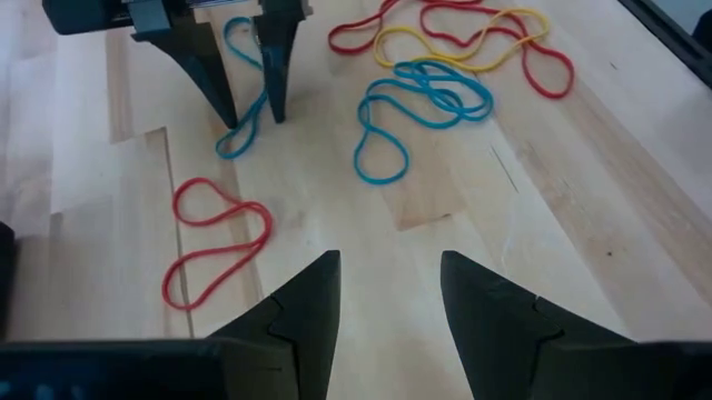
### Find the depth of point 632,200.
Somewhere near 211 mm.

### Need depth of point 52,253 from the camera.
Depth: 233 mm.

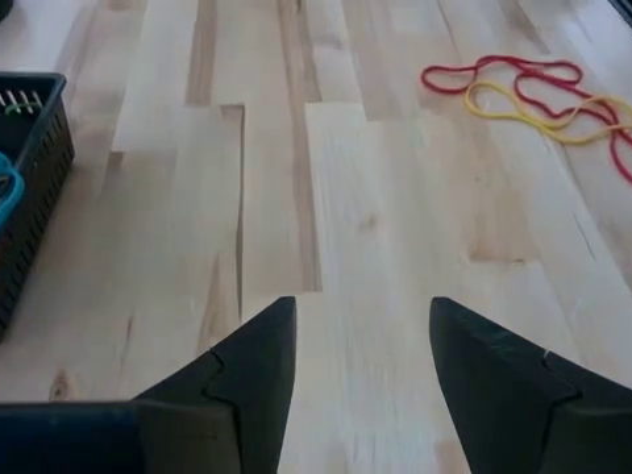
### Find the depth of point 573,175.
Somewhere near 286 mm.

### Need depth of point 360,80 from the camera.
Depth: 333 mm.

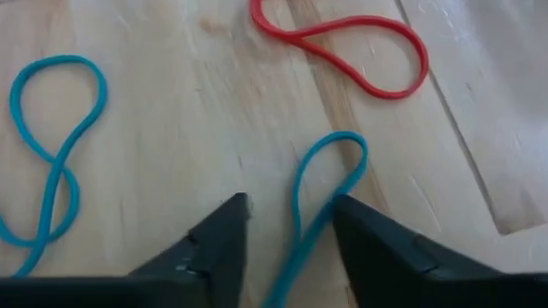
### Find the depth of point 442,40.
Somewhere near 96 mm.

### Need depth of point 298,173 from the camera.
Depth: 85 mm.

